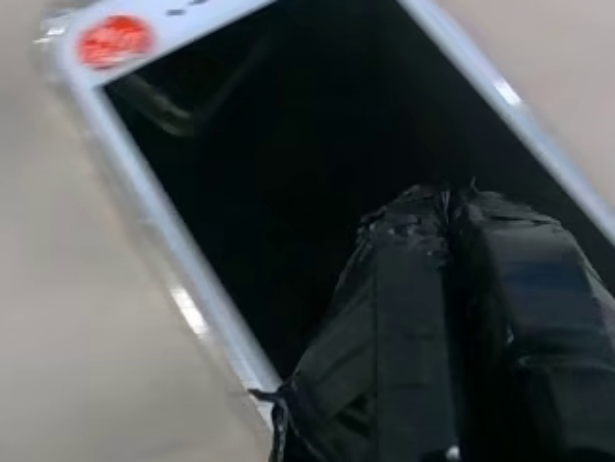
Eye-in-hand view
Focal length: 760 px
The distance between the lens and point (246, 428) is 0.11 meters.
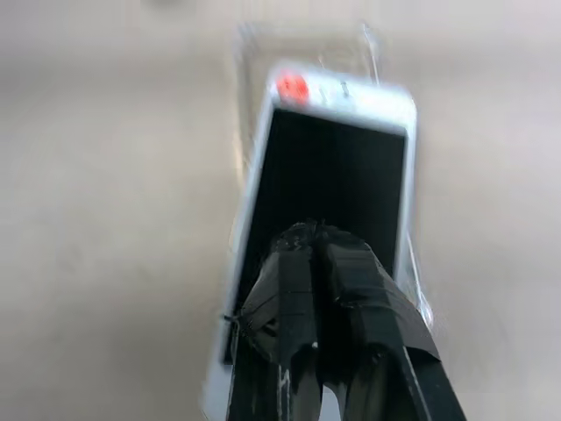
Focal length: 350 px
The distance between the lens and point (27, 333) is 0.11 meters.
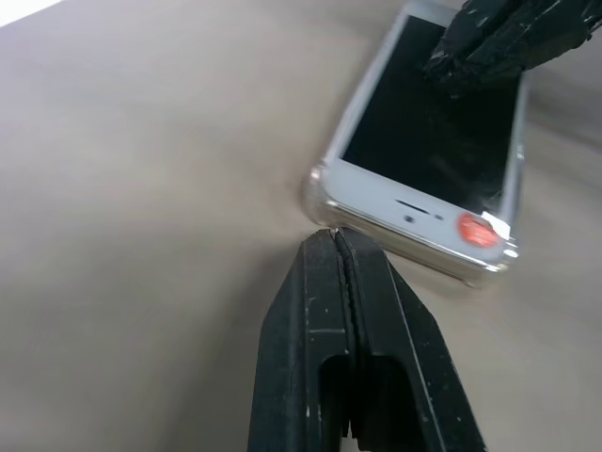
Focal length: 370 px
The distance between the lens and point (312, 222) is 0.12 meters.
